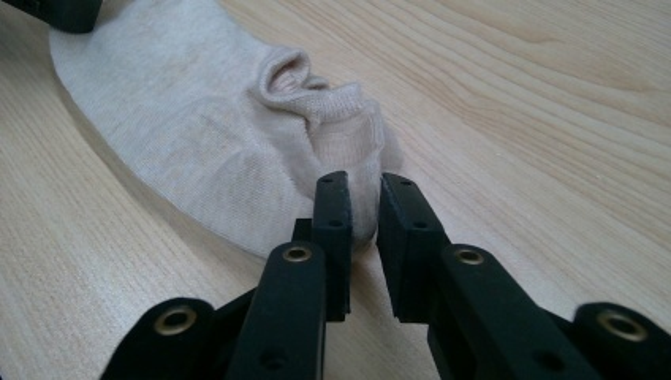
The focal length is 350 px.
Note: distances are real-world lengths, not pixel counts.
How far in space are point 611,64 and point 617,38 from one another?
0.91 inches

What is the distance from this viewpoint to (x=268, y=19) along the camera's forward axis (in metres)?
0.190

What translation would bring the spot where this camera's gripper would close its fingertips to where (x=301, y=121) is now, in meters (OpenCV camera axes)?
(-0.021, -0.032, 0.016)

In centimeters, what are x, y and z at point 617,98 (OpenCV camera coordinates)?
(13.4, -4.3, 16.1)

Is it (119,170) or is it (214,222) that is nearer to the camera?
(214,222)

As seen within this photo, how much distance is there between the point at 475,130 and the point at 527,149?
0.023m

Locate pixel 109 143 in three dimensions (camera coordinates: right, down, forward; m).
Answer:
(-0.088, -0.018, 0.134)

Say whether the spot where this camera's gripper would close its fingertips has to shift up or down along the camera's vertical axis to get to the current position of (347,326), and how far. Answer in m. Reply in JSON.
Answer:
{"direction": "down", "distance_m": 0.037}

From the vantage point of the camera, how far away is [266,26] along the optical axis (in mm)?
187

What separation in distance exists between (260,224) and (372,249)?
0.035 meters

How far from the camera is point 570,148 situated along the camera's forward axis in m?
0.146

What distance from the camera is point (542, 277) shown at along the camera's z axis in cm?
11.8

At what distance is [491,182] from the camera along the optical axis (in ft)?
0.451

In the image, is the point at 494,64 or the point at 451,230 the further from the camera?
the point at 494,64

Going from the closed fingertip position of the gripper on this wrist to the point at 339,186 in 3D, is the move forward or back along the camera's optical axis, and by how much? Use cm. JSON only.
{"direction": "back", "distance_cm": 1.9}

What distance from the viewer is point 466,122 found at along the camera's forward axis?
0.153 metres

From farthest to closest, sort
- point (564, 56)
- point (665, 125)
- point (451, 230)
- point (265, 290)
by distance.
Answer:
point (564, 56) > point (665, 125) > point (451, 230) > point (265, 290)

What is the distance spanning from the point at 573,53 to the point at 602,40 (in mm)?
21

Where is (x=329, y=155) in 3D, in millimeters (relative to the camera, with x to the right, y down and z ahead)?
(-2, -12, 126)

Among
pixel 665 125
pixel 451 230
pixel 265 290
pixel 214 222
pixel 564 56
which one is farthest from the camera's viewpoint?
pixel 564 56

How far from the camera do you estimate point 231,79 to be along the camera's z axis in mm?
145

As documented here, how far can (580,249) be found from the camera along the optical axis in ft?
0.404

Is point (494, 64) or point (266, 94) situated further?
point (494, 64)

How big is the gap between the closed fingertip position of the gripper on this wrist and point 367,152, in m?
0.022

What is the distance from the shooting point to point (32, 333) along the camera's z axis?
0.109 metres

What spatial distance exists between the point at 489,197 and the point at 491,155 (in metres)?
0.021

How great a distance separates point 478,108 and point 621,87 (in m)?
0.074
